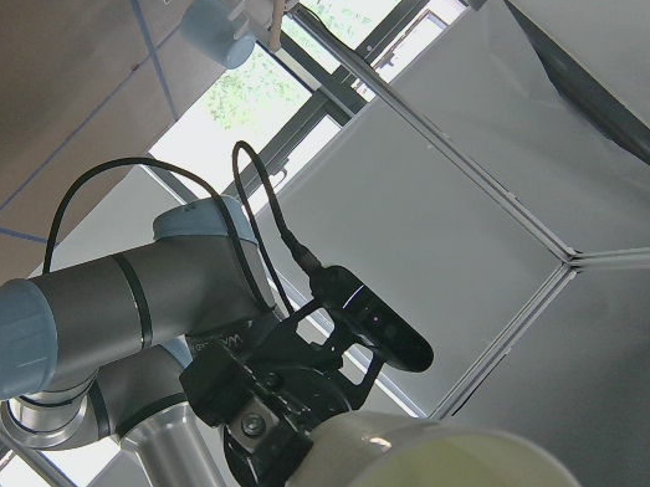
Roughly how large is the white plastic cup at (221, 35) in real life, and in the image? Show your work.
True size ≈ 10.1 cm
Edges: (188, 7), (248, 57)
Size in pixels = √((248 - 188)² + (57 - 7)²) = 78 px
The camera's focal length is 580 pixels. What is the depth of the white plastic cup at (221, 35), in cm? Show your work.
Distance from the camera = focal length × true size / size in pixels = 580 × 10.1 / 78 = 75.1 cm
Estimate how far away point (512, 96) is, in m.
2.790
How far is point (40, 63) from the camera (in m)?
0.716
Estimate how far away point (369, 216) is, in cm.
263.0
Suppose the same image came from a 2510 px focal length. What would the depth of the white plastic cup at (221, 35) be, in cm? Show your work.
Distance from the camera = focal length × true size / size in pixels = 2510 × 10.1 / 78 = 325.0 cm
